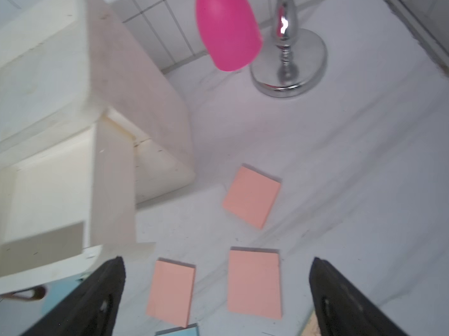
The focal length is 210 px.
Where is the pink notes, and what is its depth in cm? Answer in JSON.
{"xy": [254, 284], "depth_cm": 31.4}
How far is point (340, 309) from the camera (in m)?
0.07
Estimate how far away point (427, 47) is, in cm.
35.8
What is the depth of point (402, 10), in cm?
40.0
